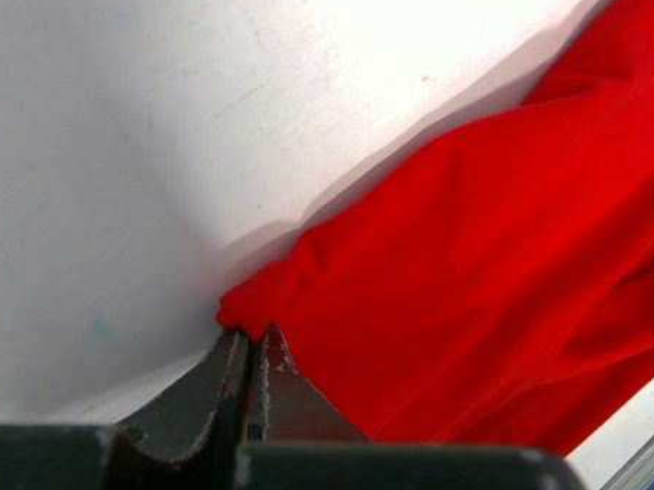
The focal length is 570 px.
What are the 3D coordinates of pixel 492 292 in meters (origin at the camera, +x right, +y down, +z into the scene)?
(0.057, 0.017, 0.200)

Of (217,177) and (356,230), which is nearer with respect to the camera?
(217,177)

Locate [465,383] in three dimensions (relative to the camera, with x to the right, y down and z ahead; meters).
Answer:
(0.050, 0.050, 0.207)

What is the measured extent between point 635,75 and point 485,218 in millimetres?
64

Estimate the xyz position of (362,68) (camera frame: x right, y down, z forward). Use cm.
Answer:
(0.8, -4.3, 14.0)

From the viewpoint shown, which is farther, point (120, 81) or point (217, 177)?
point (217, 177)

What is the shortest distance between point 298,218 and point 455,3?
2.65 inches

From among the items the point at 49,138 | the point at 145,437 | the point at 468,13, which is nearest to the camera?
the point at 145,437

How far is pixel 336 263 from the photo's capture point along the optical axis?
154 millimetres

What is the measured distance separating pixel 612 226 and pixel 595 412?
11.7 cm

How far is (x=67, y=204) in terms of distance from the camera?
11.0 centimetres

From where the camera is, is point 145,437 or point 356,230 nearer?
point 145,437

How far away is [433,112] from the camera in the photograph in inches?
6.29

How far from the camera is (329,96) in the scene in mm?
137

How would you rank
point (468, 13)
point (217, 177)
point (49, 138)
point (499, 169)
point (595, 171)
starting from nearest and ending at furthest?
point (49, 138)
point (217, 177)
point (468, 13)
point (499, 169)
point (595, 171)

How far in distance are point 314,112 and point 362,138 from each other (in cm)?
1.8

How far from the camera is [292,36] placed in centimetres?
12.5

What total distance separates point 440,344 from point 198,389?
117mm

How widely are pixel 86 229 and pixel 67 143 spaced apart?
0.018 m

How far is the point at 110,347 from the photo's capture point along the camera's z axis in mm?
129

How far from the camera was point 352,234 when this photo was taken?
153 mm

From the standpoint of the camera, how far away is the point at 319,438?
0.247ft

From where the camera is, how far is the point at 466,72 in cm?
16.1
